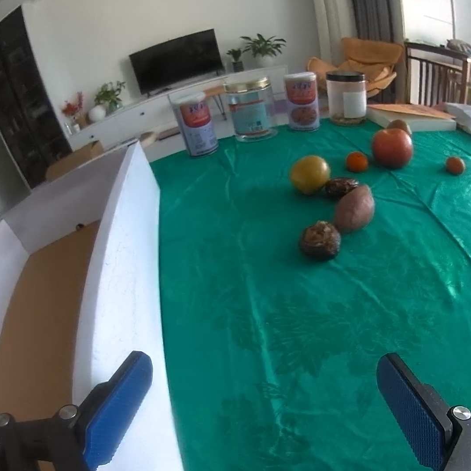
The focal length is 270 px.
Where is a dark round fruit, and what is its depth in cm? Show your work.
Location: (319, 240)
Opposite edges: (301, 235), (340, 245)
Span in pixels = √((340 − 301)² + (245 − 235)²) = 40 px
True span ≈ 3.9 cm
Depth = focal length × true span ÷ span in pixels = 270 × 3.9 ÷ 40 = 26.3 cm
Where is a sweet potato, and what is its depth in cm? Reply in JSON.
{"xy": [355, 207], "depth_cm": 26.4}
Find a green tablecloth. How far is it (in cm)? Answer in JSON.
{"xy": [310, 315], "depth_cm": 23.1}
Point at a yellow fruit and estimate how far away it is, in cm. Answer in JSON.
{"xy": [309, 174], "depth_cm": 31.3}
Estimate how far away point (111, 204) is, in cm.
21.9
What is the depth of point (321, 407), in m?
0.18
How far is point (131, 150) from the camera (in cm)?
31.8
